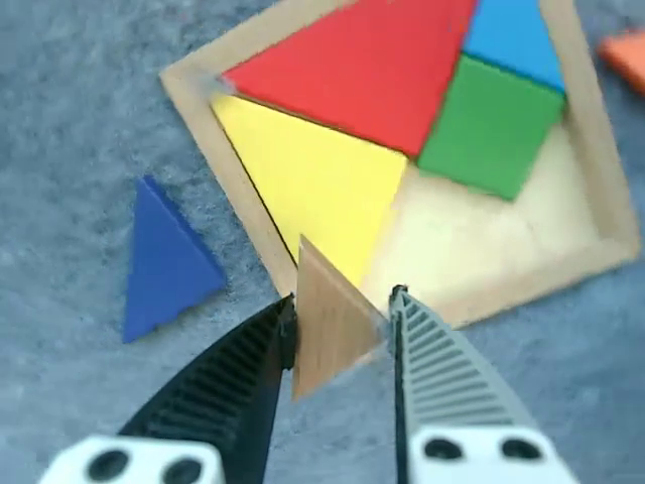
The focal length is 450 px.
**Question:** Quick sanity check: the wood-coloured triangle seen at 328,323 more than 7 inches out from the camera?
[A] No
[B] Yes
**Answer:** [A]

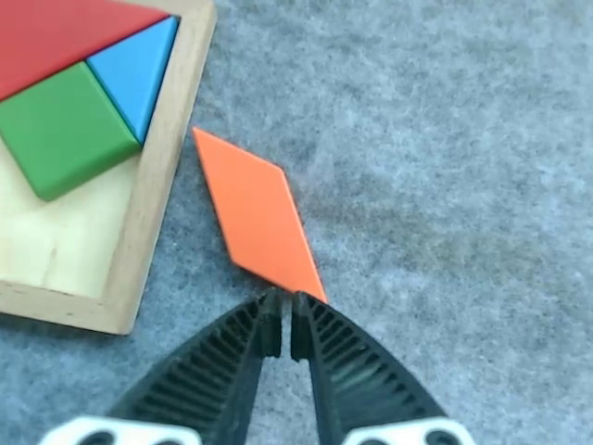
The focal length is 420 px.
**Question:** Quick sanity check: the orange parallelogram seen at 255,212 more than 3.8 inches out from the camera?
[A] Yes
[B] No
**Answer:** [A]

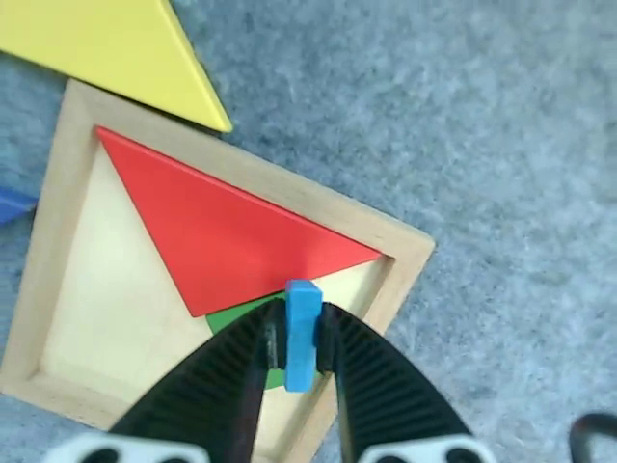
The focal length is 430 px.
**Question:** Quick sanity check: the tray seen at 288,198 more than 10 inches out from the camera?
[A] No
[B] Yes
**Answer:** [A]

